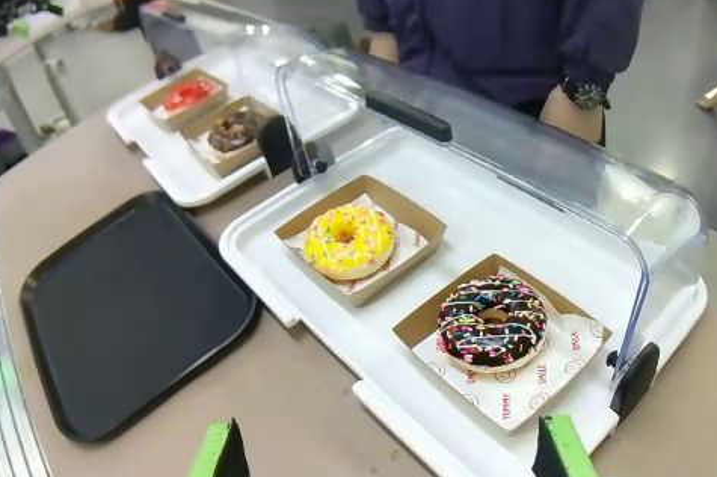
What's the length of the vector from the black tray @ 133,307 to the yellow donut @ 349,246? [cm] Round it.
27

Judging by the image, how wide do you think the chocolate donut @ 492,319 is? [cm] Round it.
9

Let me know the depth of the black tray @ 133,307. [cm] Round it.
57

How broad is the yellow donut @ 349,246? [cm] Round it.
9

